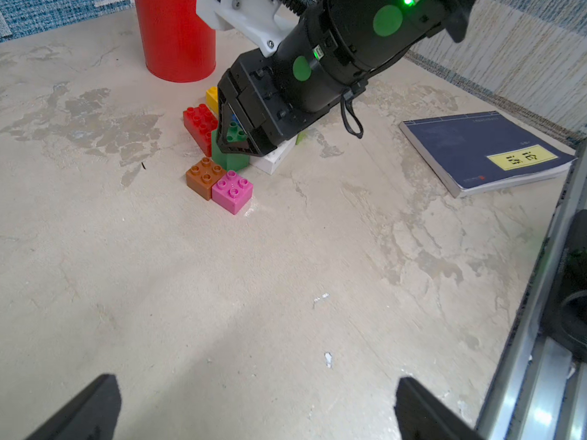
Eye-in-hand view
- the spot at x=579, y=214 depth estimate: 16 inches.
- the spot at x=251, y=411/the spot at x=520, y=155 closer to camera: The spot at x=251, y=411.
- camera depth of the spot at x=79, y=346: 8 inches.
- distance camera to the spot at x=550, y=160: 17 inches.
